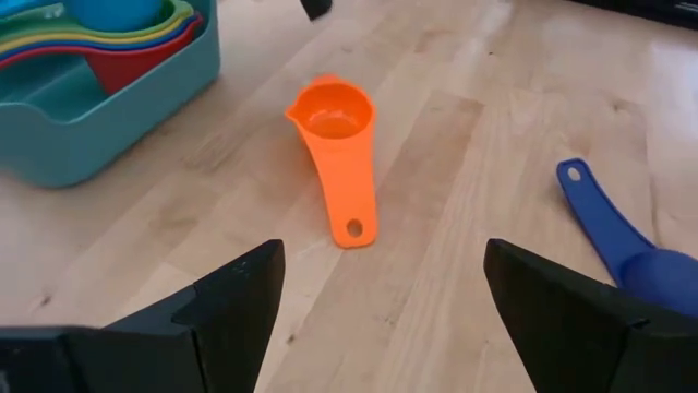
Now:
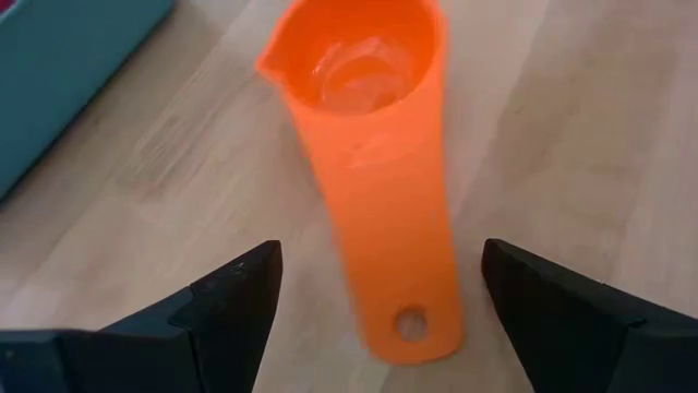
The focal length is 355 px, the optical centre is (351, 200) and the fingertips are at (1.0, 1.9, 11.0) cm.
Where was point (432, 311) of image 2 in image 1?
[364, 223]
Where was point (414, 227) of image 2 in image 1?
[358, 187]
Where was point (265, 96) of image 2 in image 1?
[275, 132]
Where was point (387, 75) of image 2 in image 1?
[347, 125]
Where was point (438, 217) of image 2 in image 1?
[370, 185]
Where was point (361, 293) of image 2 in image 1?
[332, 214]
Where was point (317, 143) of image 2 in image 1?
[314, 149]
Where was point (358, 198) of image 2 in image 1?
[332, 174]
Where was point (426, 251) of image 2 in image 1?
[363, 196]
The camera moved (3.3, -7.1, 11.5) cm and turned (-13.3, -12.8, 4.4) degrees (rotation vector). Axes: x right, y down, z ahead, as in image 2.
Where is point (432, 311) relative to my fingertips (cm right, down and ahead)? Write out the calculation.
In image 1: (364, 223)
Lens distortion: small
With the camera's turn undone = (364, 223) rotated by (13.3, 12.8, -4.4) degrees = (445, 135)
Disparity in y = 135 - 311 = -176 px
Pixels from centre = 135 - 200 = -65 px
Depth = (focal length · move down - pixels from centre · move ahead) / disparity = (355 · (-7.1) - (-65) · 11.5) / (-176) = (-2520.5 - (-747.5)) / (-176) = -1773 / (-176) = 10.1 cm
Right of the camera = (x - centre x) · depth / focal length = (432 - 351) · 10.1 / 355 = 2.3 cm
Down from the camera = (y - centre y) · depth / focal length = (311 - 200) · 10.1 / 355 = 3.2 cm
From the fingertips = (right, down, depth) - fingertips = (2.3, 3.2, 10.1) - (1.0, 1.9, 11.0) = (1.3, 1.3, -0.9) cm
If I closed now, would that point be between the fingertips? yes
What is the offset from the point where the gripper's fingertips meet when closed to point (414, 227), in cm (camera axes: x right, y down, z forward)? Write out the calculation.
In image 1: (358, 187)
Lens distortion: small
With the camera's turn undone = (358, 187) rotated by (13.3, 12.8, -4.4) degrees = (437, 96)
Disparity in y = 96 - 227 = -131 px
Pixels from centre = 96 - 200 = -104 px
Depth = (focal length · move down - pixels from centre · move ahead) / disparity = (355 · (-7.1) - (-104) · 11.5) / (-131) = (-2520.5 - (-1196)) / (-131) = -1324.5 / (-131) = 10.1 cm
Right of the camera = (x - centre x) · depth / focal length = (414 - 351) · 10.1 / 355 = 1.8 cm
Down from the camera = (y - centre y) · depth / focal length = (227 - 200) · 10.1 / 355 = 0.8 cm
From the fingertips = (right, down, depth) - fingertips = (1.8, 0.8, 10.1) - (1.0, 1.9, 11.0) = (0.8, -1.1, -0.9) cm
If I closed now, would that point be between the fingertips? maybe
